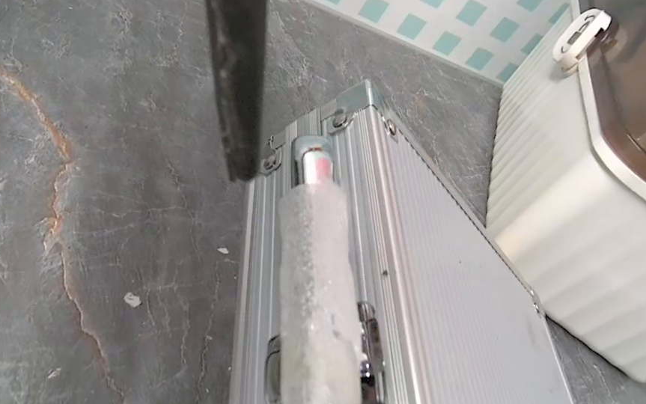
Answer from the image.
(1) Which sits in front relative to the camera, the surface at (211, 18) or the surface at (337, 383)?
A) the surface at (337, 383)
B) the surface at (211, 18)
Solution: B
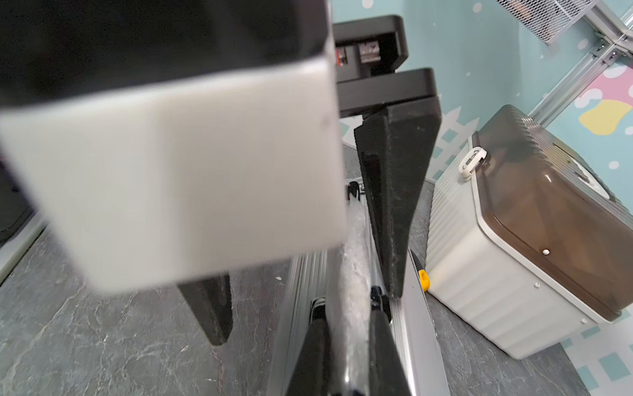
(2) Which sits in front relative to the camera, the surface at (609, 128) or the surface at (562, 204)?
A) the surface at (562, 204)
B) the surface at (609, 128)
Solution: A
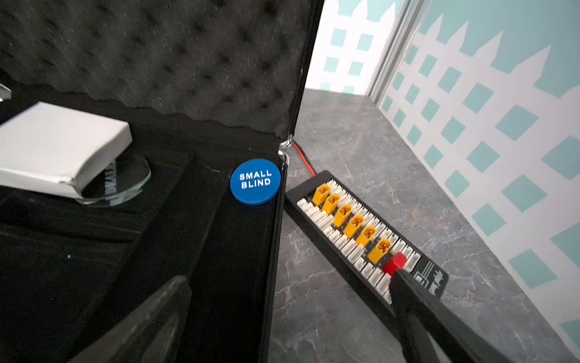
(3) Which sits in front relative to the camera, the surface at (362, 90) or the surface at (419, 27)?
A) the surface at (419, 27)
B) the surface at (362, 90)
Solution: A
